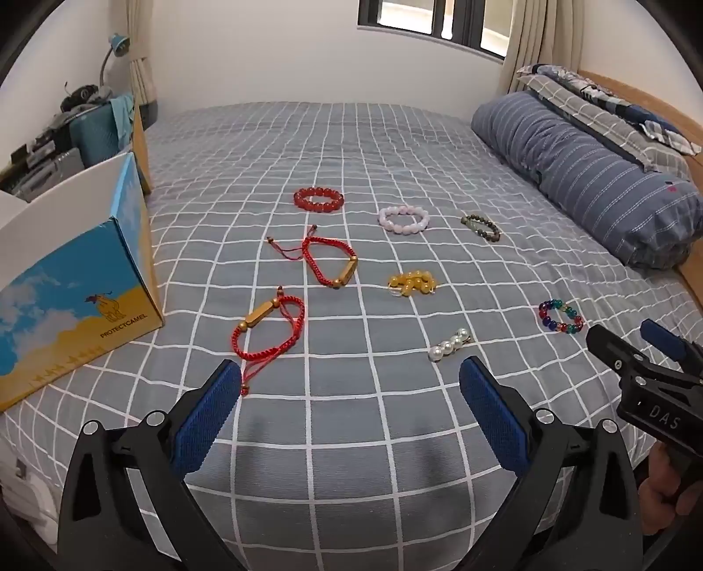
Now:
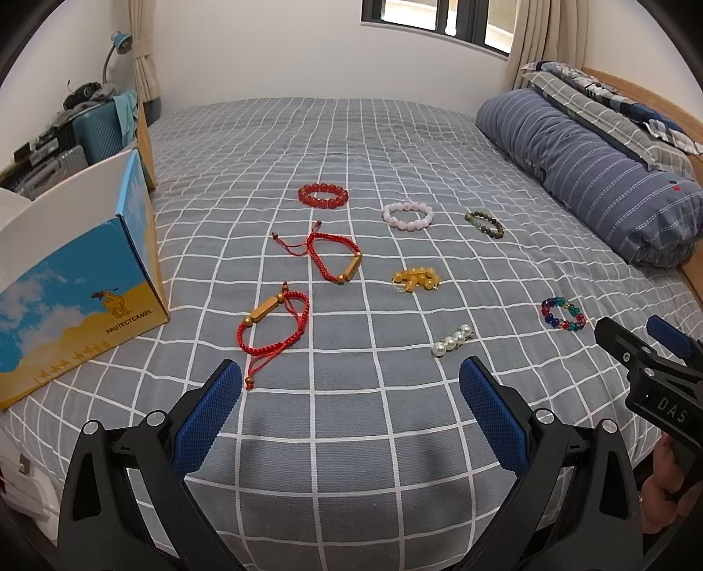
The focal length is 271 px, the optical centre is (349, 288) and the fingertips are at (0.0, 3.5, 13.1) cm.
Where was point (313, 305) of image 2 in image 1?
[308, 310]
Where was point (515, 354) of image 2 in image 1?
[513, 357]
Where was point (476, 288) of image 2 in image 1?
[472, 291]
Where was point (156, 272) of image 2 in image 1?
[150, 276]
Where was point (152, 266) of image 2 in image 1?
[147, 270]
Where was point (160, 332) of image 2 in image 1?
[154, 336]
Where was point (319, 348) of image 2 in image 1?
[315, 353]
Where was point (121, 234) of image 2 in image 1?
[115, 237]
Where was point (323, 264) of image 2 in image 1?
[318, 268]
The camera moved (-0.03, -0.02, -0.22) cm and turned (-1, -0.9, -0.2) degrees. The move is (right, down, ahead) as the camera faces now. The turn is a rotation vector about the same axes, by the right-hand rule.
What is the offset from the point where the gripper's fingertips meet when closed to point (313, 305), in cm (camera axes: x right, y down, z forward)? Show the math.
Same point in image 1: (308, 310)
Lens distortion: small
With the camera's turn undone = (308, 310) rotated by (1, 0.9, 0.2) degrees = (312, 305)
Parallax in x = 312 - 313 = -1 px, too small to triangulate
Depth by eye ≈ 23.8 cm
Right of the camera = (x - centre x) · depth / focal length = (313 - 349) · 23.8 / 271 = -3.2 cm
Down from the camera = (y - centre y) · depth / focal length = (305 - 288) · 23.8 / 271 = 1.5 cm
Offset = (right, down, depth) - fingertips = (-3.2, 1.5, 23.8) - (0.0, 3.5, 13.1) = (-3.2, -2.0, 10.7) cm
Between the fingers? no
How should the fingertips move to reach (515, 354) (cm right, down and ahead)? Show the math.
Same point in image 1: (513, 357)
Lens distortion: too large to triangulate
Depth by eye ≈ 21.2 cm
Right of the camera ≈ 15.4 cm
Down from the camera ≈ 6.1 cm
Offset = (right, down, depth) - fingertips = (15.4, 6.1, 21.2) - (0.0, 3.5, 13.1) = (15.4, 2.6, 8.1) cm
Between the fingers? no
